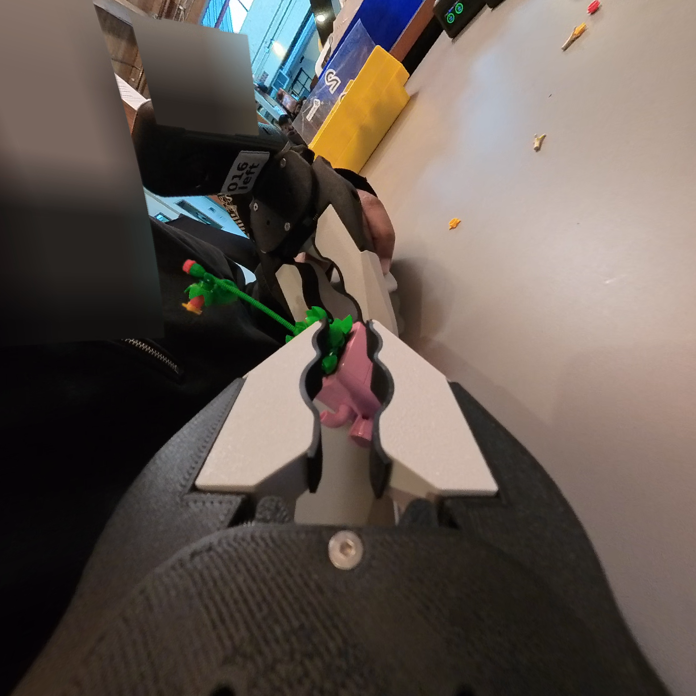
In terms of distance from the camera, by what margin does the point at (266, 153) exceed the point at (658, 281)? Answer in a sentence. It's 87 millimetres farther away.
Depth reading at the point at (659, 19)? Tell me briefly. Somewhere near 172 millimetres.
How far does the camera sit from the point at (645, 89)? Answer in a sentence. I'd say 156 millimetres.
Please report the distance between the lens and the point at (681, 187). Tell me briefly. Close to 119 millimetres.
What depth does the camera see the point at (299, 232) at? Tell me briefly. 209 millimetres.
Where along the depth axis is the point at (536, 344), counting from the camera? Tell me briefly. 136 millimetres or so.
